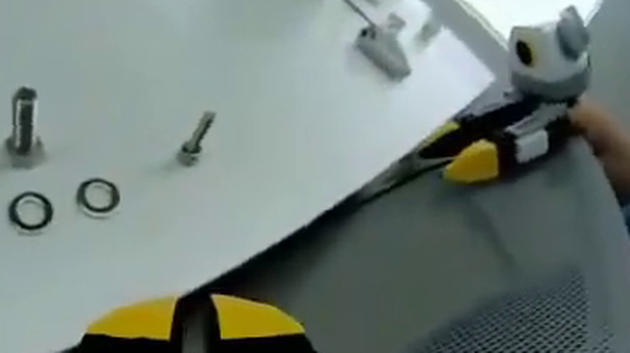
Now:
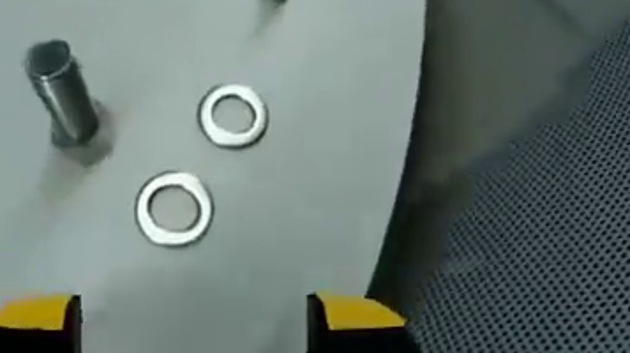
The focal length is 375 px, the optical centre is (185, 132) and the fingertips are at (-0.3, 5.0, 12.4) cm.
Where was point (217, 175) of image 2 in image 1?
[67, 215]
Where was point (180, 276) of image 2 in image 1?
[5, 245]
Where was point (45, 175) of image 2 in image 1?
out of view
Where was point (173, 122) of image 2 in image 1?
[69, 178]
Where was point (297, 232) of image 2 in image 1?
[82, 272]
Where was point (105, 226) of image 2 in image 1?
out of view
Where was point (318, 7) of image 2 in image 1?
[209, 181]
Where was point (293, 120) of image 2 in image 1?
[131, 223]
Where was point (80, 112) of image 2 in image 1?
[23, 132]
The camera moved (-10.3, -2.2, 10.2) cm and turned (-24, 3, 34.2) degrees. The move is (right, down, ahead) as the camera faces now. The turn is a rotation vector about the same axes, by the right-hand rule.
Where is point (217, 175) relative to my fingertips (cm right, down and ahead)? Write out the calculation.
In image 1: (67, 215)
Lens distortion: small
Without the rotation = (67, 215) rotated by (24, -3, -34.2) degrees = (72, 122)
Parallax in x = 72 - 217 = -145 px
Pixels from centre = 72 - 185 = -113 px
Depth = (focal length × move right - pixels from centre × move ahead) / parallax = (375 × (-10.3) - (-113) × 10.2) / (-145) = (-3862.5 - (-1152.6)) / (-145) = -2709.9 / (-145) = 18.7 cm
Right of the camera = (x - centre x) × depth / focal length = (217 - 185) × 18.7 / 375 = 1.6 cm
Down from the camera = (y - centre y) × depth / focal length = (175 - 132) × 18.7 / 375 = 2.1 cm
From the fingertips = (right, down, depth) - fingertips = (1.6, 2.1, 18.7) - (-0.3, 5.0, 12.4) = (1.9, -2.9, 6.3) cm
Between the fingers? no
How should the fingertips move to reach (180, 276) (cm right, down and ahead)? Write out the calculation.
In image 1: (5, 245)
Lens distortion: too large to triangulate
Depth by eye ≈ 16.2 cm
Right of the camera ≈ -0.2 cm
Down from the camera ≈ 6.6 cm
From the fingertips = (right, down, depth) - fingertips = (-0.2, 6.6, 16.2) - (-0.3, 5.0, 12.4) = (0.1, 1.6, 3.8) cm
Between the fingers? no
